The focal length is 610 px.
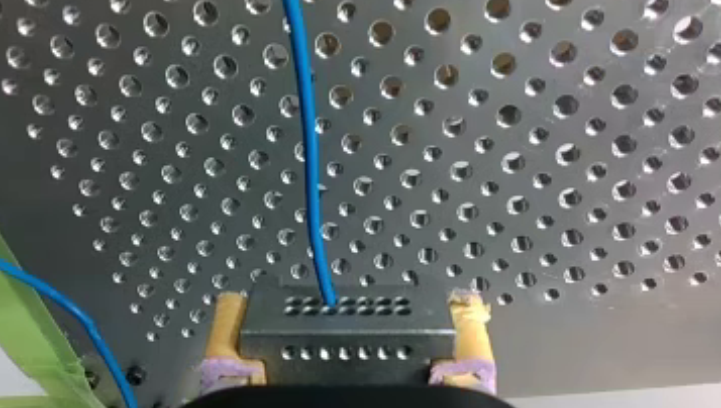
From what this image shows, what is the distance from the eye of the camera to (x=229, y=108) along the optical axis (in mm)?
241

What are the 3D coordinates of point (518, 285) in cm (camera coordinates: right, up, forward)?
(7.1, -3.7, 27.4)

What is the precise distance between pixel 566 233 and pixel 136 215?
0.623ft

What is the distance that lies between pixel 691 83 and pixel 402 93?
10.1 centimetres

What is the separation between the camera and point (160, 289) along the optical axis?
29.5 cm

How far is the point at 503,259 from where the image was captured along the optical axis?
268 mm

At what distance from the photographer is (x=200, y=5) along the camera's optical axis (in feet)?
0.722

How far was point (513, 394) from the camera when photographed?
310 millimetres

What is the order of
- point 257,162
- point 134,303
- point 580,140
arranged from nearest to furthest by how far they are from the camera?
1. point 580,140
2. point 257,162
3. point 134,303

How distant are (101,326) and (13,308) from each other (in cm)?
4.6

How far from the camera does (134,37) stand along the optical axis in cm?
22.9

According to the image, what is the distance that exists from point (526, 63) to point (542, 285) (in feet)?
0.338

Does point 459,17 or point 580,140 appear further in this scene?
point 580,140

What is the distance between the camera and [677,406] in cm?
30.3

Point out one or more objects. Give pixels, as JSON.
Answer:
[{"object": "connector", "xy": [346, 338]}]

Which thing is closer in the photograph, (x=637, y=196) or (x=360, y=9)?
(x=360, y=9)

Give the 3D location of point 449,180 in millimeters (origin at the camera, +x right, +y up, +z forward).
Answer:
(36, 9, 249)

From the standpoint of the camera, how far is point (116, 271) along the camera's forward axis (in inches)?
11.49
